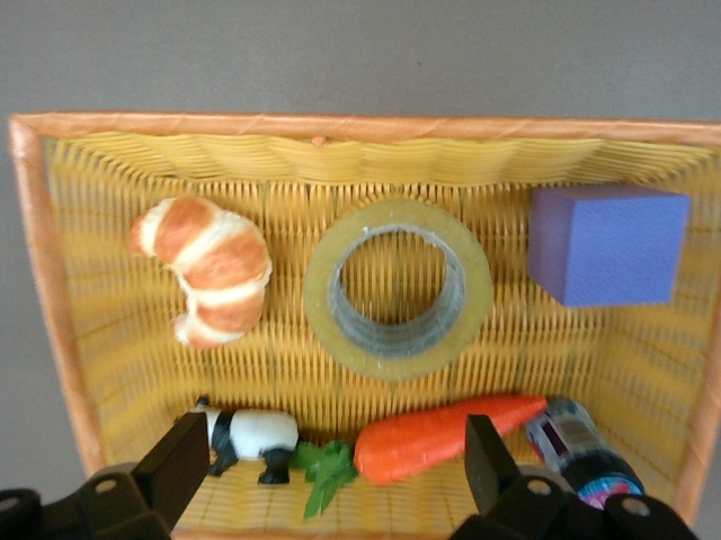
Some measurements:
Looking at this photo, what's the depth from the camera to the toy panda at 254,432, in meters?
Roughly 0.309 m.

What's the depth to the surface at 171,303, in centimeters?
Depth: 31.2 cm.

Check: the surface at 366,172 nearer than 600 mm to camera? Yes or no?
Yes.

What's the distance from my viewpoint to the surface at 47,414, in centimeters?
34.7 cm or so.

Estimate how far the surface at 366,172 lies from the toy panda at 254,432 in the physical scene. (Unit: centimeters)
The distance is about 19.7 cm.

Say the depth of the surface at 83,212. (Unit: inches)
Its depth is about 10.3 in.

